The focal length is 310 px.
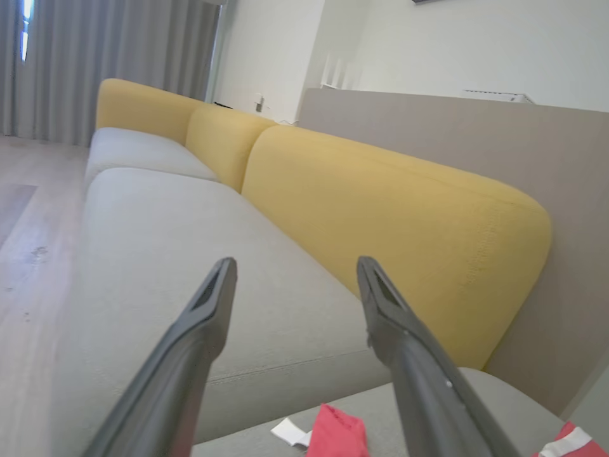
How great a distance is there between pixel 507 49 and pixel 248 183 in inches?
43.31

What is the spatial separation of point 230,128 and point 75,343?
1.418 m

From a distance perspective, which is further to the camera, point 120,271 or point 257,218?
point 257,218

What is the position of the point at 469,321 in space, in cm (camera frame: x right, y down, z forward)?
(33.5, 18.9, 62.7)

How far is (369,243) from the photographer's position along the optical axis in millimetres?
776

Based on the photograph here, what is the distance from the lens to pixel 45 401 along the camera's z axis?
23.78 inches

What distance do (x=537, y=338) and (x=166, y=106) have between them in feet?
8.164

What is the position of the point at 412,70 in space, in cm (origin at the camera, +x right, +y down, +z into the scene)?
(48.6, -71.3, 143.5)

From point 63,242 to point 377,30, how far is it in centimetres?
177.4

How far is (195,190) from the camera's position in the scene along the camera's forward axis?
1.112 m

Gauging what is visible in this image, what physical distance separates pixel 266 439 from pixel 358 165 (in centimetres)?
71.4

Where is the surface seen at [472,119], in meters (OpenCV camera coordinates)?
(0.493, -0.320, 0.927)

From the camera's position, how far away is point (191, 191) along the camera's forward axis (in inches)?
42.50

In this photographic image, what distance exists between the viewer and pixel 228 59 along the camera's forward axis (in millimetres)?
2695

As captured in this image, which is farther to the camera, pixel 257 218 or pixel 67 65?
pixel 67 65

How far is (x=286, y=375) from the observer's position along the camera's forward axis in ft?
1.500

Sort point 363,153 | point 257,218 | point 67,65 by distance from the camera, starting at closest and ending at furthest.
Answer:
point 363,153 → point 257,218 → point 67,65

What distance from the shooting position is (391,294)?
8.8 centimetres

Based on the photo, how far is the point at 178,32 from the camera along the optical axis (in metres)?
2.898

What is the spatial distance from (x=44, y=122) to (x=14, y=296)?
8.232ft

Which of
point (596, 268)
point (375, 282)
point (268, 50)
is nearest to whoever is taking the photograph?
point (375, 282)

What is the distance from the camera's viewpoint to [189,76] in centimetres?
308.7
